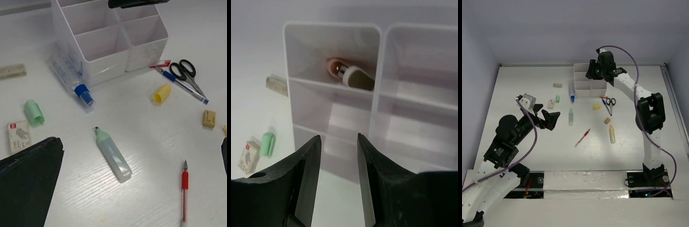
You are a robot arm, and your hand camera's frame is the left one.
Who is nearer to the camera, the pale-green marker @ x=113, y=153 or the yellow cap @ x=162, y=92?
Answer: the pale-green marker
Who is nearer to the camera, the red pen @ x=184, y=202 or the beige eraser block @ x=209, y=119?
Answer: the red pen
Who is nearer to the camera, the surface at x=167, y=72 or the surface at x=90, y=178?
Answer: the surface at x=90, y=178
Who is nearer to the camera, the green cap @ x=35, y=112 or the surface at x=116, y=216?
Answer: the surface at x=116, y=216
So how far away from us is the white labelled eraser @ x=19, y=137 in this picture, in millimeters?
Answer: ~443 mm
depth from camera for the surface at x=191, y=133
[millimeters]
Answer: ~497 mm
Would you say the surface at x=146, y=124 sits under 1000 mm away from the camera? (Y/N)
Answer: Y
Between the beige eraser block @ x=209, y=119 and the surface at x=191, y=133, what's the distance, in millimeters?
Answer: ~47 mm
